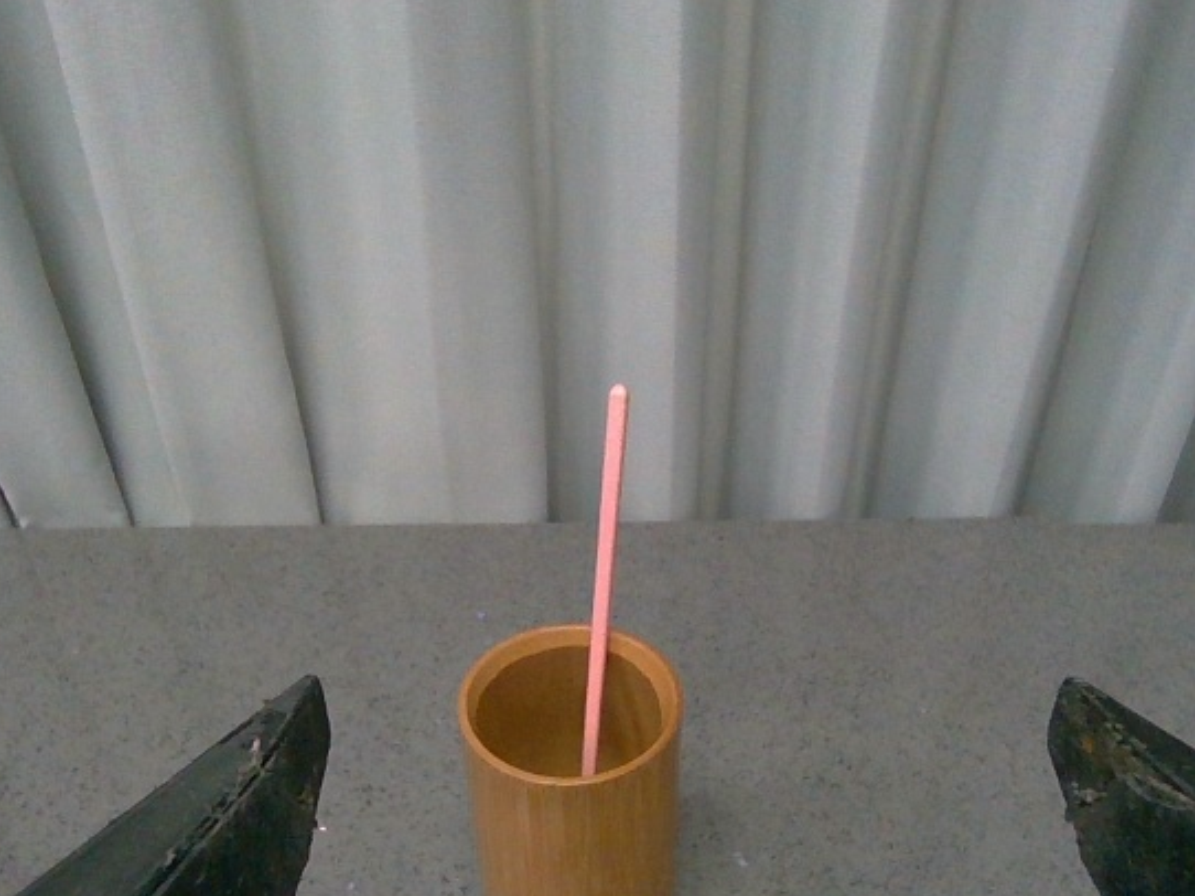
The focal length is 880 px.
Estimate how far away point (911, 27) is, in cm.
51.8
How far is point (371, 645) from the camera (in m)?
0.536
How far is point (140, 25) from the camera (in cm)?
47.4
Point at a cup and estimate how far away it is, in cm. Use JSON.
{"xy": [572, 850], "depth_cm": 29.8}
